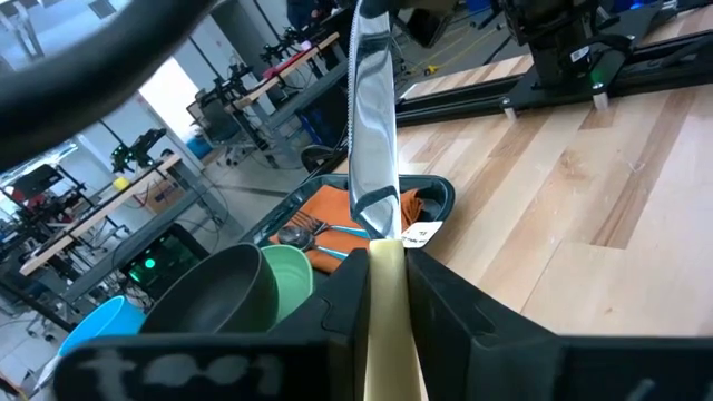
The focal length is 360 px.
If I'm looking through this camera, how far away is the spot at pixel (648, 191)? Roughly 27.6 cm from the viewpoint.
Give the 3D distance separating the spot at pixel (607, 329) and the spot at pixel (648, 191). Looks like 12.7 cm.
Is the spot at pixel (417, 266) or the spot at pixel (607, 329) the nearer one? Going with the spot at pixel (417, 266).
Give me the range from the camera to the spot at pixel (605, 184). 30.5 cm, roughly.
I'd like to know the distance between the spot at pixel (605, 184) and the spot at pixel (536, 286). About 11.8 cm.
I'd like the distance from the camera to the spot at pixel (445, 299). It's about 7.4 cm away.
Identify whichever of the spot at pixel (187, 90) and the spot at pixel (536, 286) lies farther from the camera. Farther: the spot at pixel (187, 90)
